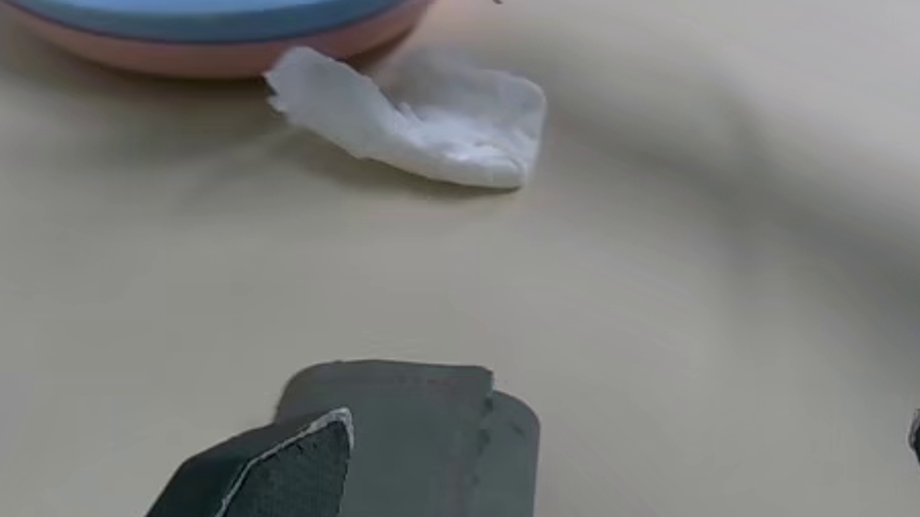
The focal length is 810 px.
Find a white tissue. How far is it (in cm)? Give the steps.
Location: (450, 119)
Opposite edges: (275, 66), (538, 143)
Span in the image = sqrt((538 - 275)^2 + (143 - 66)^2) = 274 px
True span: about 9.4 cm
Distance = focal length * true span / span in the image = 810 * 9.4 / 274 = 27.8 cm
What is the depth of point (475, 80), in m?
0.30
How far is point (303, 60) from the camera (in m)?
0.27
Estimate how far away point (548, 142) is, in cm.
30.8
